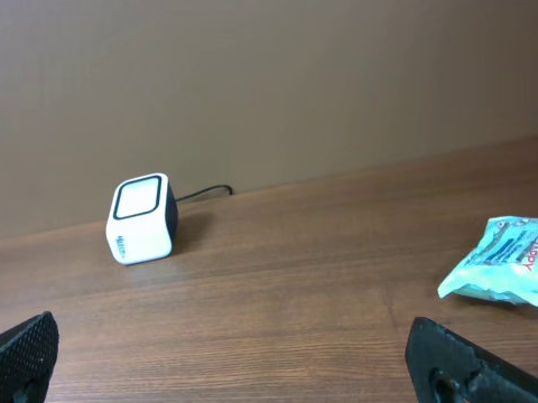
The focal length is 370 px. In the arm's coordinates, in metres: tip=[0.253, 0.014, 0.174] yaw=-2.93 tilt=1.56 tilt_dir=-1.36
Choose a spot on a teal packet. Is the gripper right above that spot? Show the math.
Teal packet: pixel (511, 261)
Where the gripper would land: below the image
Offset right in the image: about 0.198 m
Offset up in the image: about 0.177 m
Image right, in the arm's axes = (cos(yaw), sin(yaw)) = (cos(-2.93), sin(-2.93)) = (-0.978, -0.210)
Image up, in the arm's axes = (-sin(yaw), cos(yaw)) = (0.210, -0.978)
Move = offset right * image right + offset up * image up = 0.198 * (-0.978, -0.210) + 0.177 * (0.210, -0.978) = (-0.156, -0.215) m
New position = tip + move = (0.253, 0.014) + (-0.156, -0.215) = (0.097, -0.201) m
Distance to move = sqrt((-0.156)^2 + (-0.215)^2) = 0.266 m
Lined up (within 0.02 m)? 0.266 >= 0.02, so no
